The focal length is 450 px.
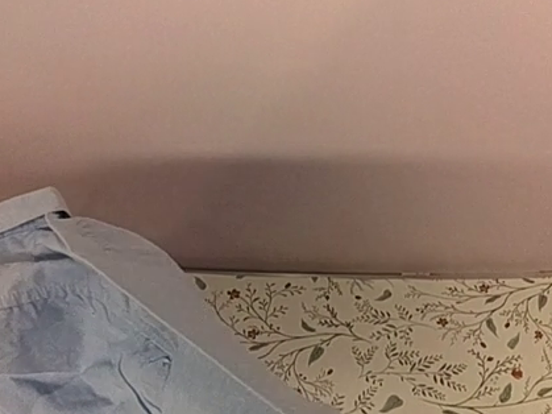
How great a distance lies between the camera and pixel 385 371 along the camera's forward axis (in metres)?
0.528

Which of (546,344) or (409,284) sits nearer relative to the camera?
(546,344)

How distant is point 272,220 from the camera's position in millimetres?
608

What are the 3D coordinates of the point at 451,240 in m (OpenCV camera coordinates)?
(0.246, 0.048, 0.598)

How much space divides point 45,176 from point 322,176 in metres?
0.399

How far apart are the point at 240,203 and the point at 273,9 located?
0.864ft

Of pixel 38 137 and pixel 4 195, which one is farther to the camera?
pixel 4 195

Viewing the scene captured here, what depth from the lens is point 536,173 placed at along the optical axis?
0.503 meters

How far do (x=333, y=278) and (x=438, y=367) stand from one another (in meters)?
0.201

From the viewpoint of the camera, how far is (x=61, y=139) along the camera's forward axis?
0.554 meters

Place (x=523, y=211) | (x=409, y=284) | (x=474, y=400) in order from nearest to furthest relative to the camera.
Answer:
(x=474, y=400) → (x=523, y=211) → (x=409, y=284)

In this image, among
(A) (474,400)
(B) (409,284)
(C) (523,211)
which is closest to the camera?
(A) (474,400)

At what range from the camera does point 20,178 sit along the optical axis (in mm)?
612

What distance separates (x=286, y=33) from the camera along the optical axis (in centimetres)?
43.1

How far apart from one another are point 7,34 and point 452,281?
0.687 m

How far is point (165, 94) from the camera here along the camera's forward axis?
49.5cm

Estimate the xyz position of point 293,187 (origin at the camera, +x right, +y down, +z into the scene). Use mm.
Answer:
(22, -24, 566)

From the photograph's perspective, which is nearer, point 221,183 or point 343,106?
point 343,106

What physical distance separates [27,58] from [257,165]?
32.2cm

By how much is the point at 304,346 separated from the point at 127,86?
0.390m

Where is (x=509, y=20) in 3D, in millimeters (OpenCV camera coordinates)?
(230, -190, 382)

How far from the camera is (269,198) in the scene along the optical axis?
58.1 cm

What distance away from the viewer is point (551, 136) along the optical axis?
0.464 m
